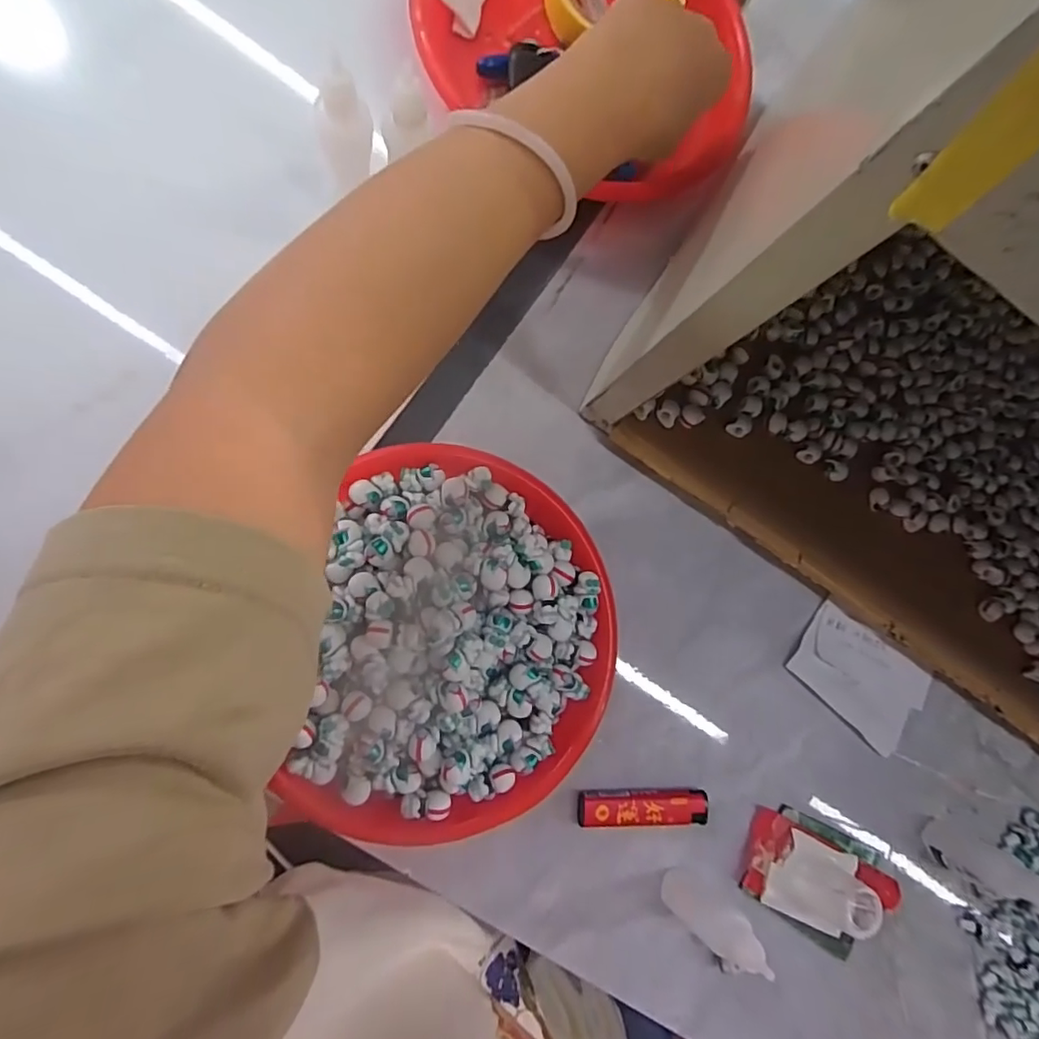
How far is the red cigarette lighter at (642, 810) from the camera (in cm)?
33.3
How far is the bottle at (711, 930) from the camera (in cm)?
30.1
